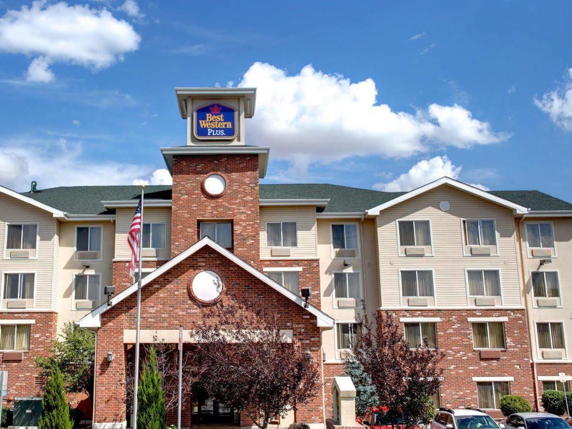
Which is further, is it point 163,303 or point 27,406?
point 27,406

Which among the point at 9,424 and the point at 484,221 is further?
the point at 484,221

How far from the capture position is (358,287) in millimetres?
37760

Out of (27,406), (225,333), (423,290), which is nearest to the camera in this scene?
(225,333)

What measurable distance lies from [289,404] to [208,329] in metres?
3.60

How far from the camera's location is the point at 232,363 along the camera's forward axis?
2066cm

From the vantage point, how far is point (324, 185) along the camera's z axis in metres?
42.8

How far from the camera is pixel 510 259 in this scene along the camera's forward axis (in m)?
37.8

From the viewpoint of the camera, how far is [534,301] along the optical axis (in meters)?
38.4

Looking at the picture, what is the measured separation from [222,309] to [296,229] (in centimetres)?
1479

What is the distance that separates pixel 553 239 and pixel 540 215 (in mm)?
1646

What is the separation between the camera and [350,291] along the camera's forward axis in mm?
37661

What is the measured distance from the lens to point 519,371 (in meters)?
36.2

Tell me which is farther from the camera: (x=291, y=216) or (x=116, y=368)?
(x=291, y=216)

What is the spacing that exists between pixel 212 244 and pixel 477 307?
1935 centimetres

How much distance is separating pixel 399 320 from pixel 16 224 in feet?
72.7

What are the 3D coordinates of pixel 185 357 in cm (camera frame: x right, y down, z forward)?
(-369, 523, 2358)

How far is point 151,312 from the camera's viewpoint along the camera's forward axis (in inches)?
902

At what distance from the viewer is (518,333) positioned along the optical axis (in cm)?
3658

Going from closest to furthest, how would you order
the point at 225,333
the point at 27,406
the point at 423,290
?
the point at 225,333, the point at 27,406, the point at 423,290

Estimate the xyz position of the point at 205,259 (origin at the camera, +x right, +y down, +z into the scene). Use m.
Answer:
(-2.94, 1.63, 23.31)

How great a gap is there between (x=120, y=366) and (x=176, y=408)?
3408mm

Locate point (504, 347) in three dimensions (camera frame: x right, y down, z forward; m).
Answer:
(11.64, 7.11, 36.38)
